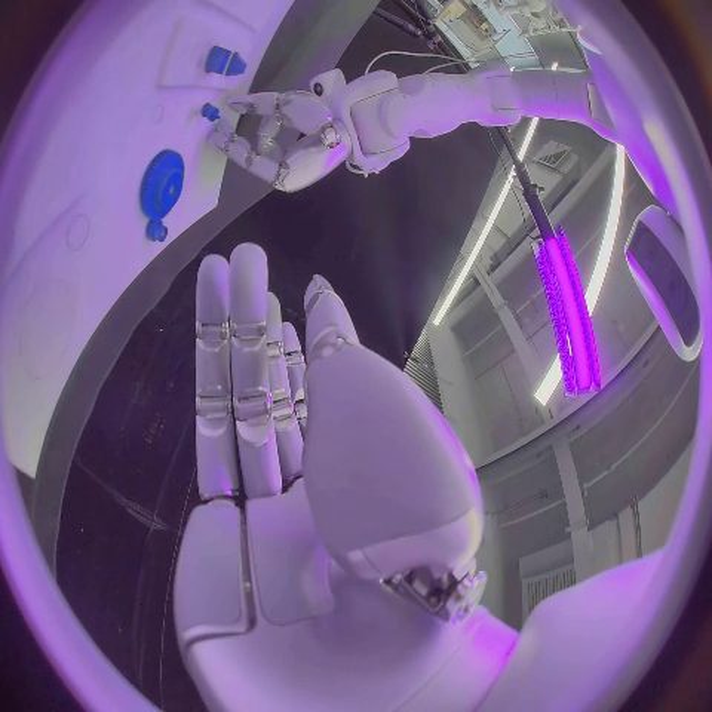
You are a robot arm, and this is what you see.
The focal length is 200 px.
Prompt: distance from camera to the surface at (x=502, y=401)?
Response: 2.08 m

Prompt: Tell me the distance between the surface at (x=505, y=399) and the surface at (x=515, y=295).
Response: 1.24 m

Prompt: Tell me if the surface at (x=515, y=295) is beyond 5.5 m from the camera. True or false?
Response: false

